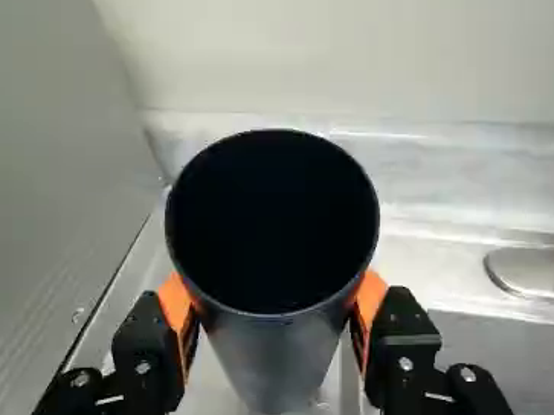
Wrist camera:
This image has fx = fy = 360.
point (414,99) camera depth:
37.1 centimeters
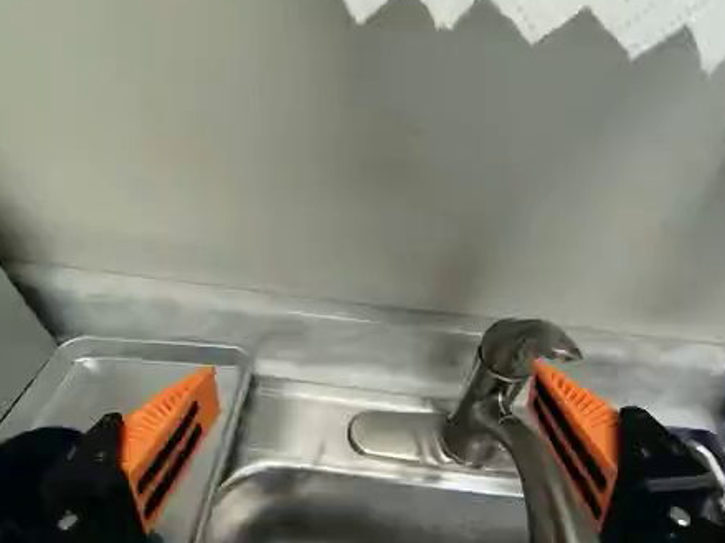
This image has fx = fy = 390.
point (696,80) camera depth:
28.0 centimeters
